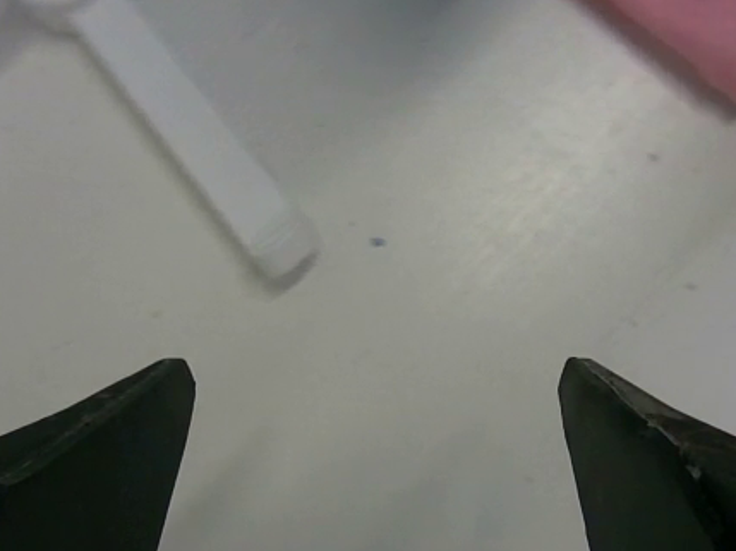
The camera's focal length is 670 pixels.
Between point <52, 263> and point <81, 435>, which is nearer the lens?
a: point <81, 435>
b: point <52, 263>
a: point <81, 435>
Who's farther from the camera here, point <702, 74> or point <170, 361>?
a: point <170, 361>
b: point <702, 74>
b: point <702, 74>
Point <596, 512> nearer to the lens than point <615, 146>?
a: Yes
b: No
a: Yes
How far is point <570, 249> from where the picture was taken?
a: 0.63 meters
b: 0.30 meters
b: 0.30 meters
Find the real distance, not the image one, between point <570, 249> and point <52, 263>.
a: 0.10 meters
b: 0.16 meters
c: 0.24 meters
c: 0.24 meters
